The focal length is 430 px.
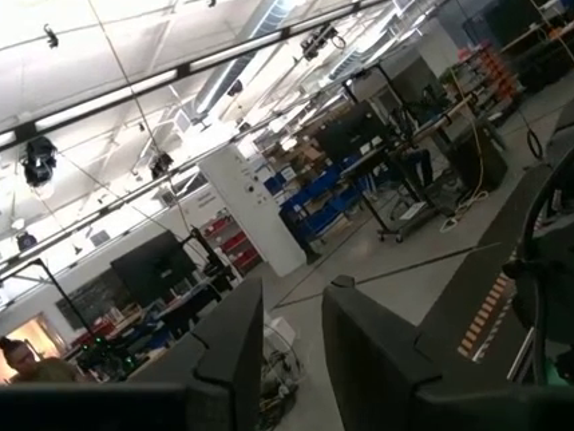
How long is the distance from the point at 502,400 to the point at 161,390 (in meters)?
0.034

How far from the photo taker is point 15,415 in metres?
0.033

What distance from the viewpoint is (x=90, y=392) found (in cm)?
3.3

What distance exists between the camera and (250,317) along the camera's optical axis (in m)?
0.080

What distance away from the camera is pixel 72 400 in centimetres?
3.3

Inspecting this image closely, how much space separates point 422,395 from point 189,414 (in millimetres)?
36

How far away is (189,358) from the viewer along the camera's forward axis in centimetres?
6.4

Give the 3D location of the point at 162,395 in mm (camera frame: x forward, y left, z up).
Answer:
(34, 10, -15)

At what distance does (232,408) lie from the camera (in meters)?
0.064

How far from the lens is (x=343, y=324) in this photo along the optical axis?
0.294ft

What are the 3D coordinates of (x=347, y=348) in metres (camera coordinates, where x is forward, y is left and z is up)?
(0.089, -0.012, -0.027)

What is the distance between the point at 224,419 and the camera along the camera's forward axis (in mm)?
55

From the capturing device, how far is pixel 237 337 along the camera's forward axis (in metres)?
0.072

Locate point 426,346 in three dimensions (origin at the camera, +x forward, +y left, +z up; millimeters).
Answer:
(71, -22, -21)
